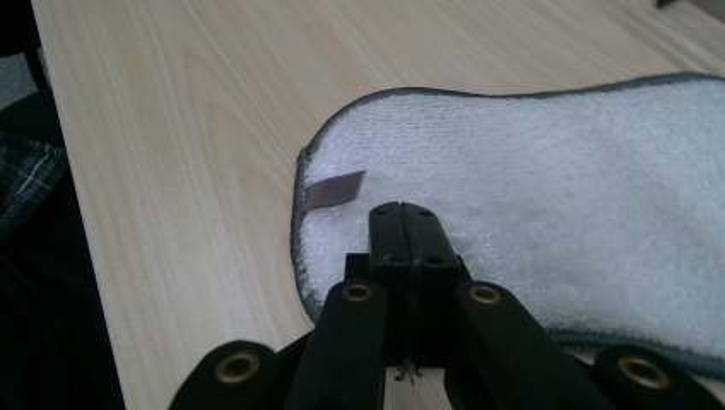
Q: The small grey tag seen at (335, 192) length (cm)? No need to be exact. Leave out the unit.
A: 2
